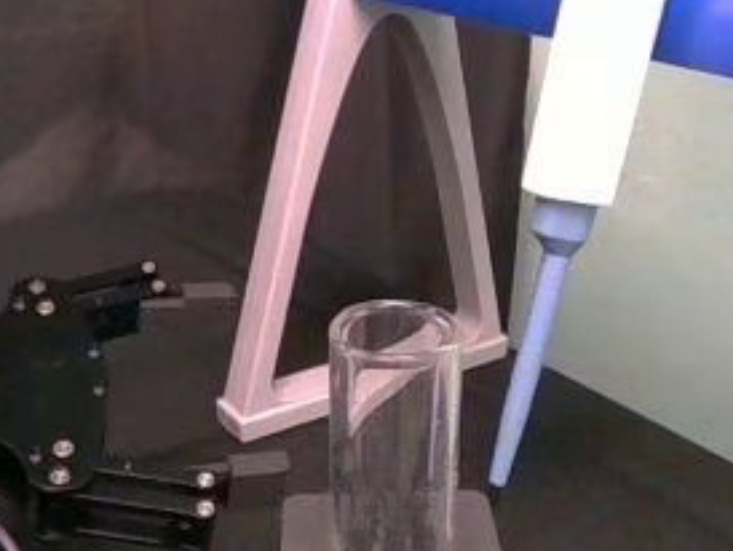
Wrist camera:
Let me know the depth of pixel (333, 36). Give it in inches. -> 17.8 inches.
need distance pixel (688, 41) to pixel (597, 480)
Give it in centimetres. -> 23.2 centimetres.
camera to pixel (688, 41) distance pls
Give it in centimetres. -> 31.6 centimetres.
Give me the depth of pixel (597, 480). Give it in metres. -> 0.483 metres.
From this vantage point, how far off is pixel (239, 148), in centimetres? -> 83.3 centimetres.
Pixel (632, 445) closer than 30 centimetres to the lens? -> No.
